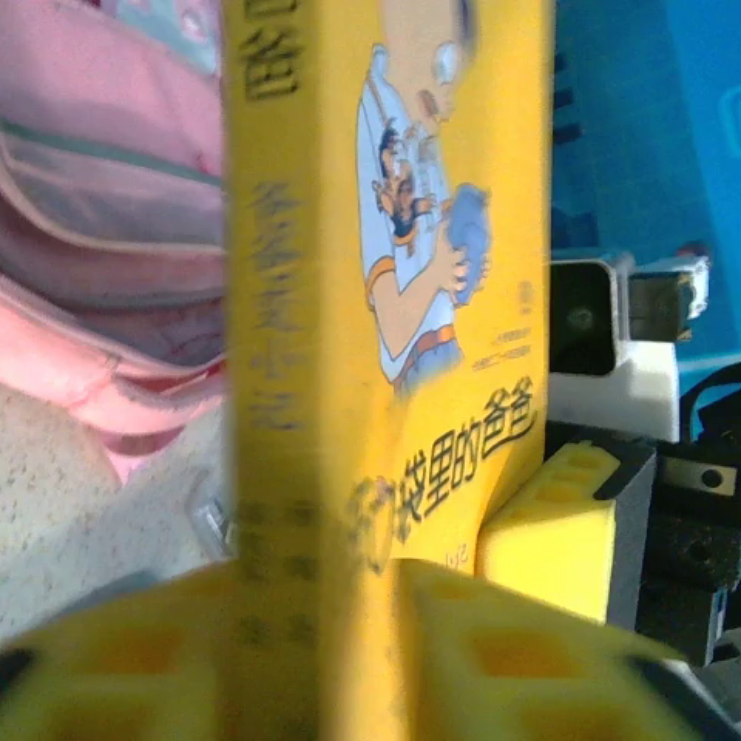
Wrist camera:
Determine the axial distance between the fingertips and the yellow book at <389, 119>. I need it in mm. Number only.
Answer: 40
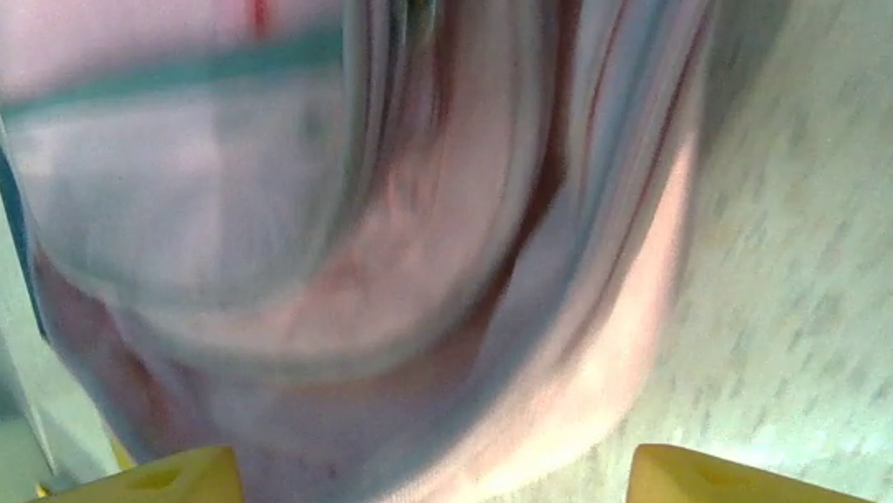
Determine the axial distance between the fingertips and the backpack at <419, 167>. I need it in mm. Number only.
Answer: 63
